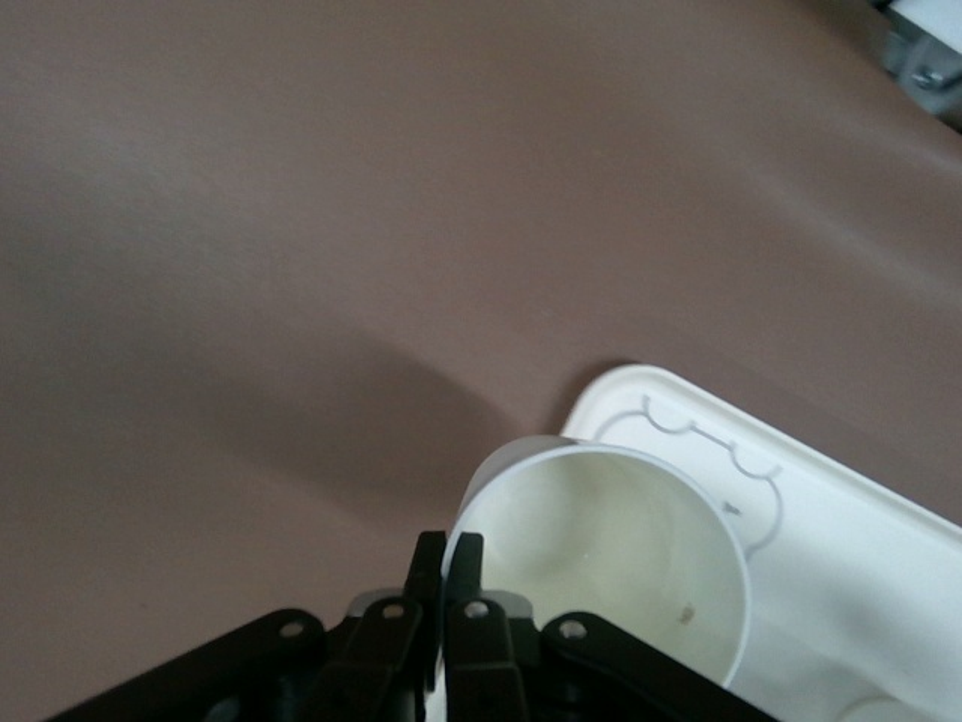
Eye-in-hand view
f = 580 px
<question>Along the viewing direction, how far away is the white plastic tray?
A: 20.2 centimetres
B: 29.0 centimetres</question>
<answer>B: 29.0 centimetres</answer>
